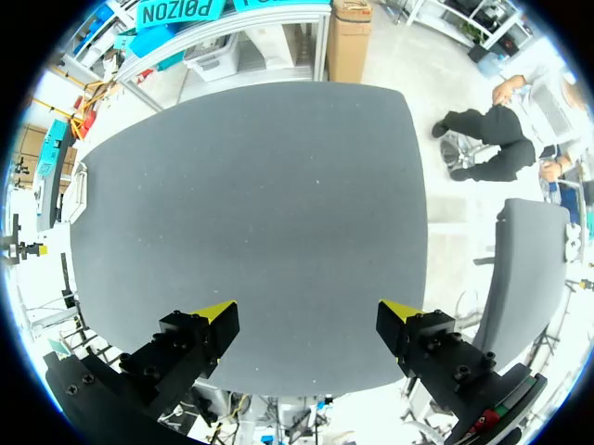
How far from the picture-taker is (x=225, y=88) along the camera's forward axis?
956 millimetres

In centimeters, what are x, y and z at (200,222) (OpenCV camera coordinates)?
(-20.2, -1.6, 33.1)

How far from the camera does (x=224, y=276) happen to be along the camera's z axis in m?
0.33

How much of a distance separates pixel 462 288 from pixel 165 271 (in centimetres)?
173.1

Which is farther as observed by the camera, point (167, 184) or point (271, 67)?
point (271, 67)

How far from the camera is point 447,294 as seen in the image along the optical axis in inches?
44.14

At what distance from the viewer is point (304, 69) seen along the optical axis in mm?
954

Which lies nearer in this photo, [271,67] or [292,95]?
[292,95]

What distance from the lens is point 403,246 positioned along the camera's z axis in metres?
0.33

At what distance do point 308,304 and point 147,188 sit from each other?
0.43 meters

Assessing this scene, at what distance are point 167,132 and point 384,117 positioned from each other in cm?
48.3

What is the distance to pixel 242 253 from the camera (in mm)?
331

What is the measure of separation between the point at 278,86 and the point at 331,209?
286mm

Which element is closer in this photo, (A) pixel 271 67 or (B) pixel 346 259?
(B) pixel 346 259

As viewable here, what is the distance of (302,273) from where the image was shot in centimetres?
33.2

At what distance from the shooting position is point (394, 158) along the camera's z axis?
331 millimetres

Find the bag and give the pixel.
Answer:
(80,187)

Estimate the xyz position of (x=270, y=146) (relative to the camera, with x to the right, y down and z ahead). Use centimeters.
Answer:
(-6.7, -15.3, 33.0)
